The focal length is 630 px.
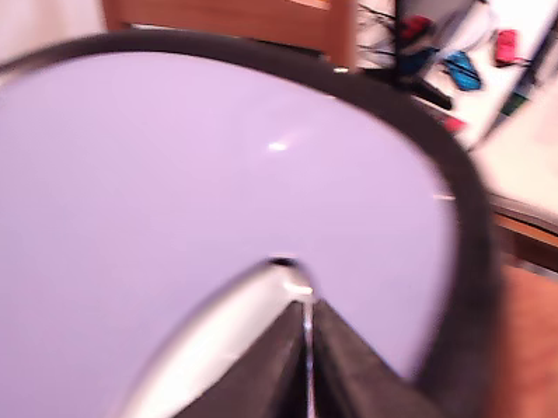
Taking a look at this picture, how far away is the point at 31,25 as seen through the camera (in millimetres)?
750

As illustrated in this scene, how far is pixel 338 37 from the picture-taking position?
636 millimetres

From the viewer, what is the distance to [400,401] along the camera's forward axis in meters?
0.090

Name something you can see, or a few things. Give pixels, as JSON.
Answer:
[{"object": "long silver metal button", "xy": [199, 352]}, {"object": "lid", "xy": [110, 232]}]

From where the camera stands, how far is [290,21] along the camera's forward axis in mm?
650

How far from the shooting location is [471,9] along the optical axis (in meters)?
1.066
